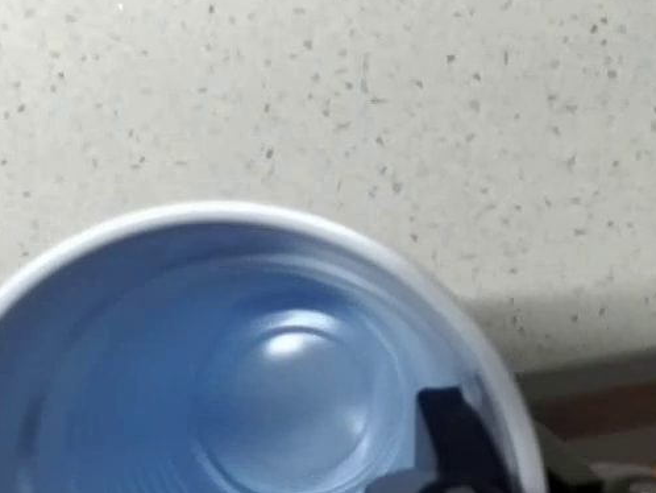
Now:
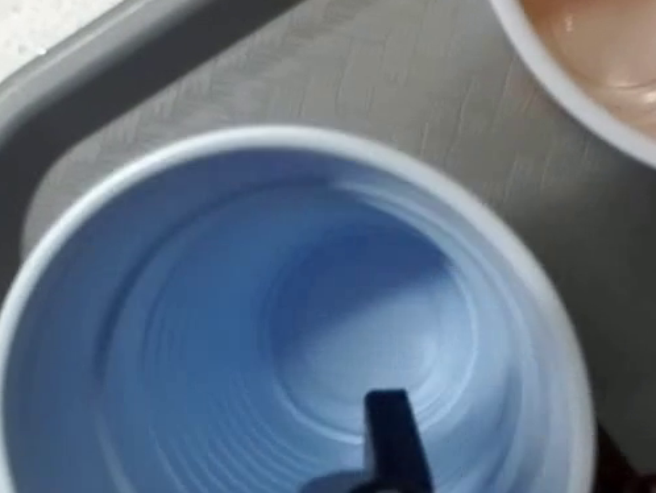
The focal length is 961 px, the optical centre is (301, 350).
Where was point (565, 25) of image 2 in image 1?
out of view
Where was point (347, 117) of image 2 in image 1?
out of view
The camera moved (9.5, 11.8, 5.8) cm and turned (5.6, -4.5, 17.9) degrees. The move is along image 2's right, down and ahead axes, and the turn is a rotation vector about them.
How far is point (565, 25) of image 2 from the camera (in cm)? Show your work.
Match in image 1: out of view, so can't triangulate
Depth ≈ 24.1 cm
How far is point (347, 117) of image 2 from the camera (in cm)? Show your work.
Match in image 1: out of view, so can't triangulate
Depth ≈ 25.0 cm
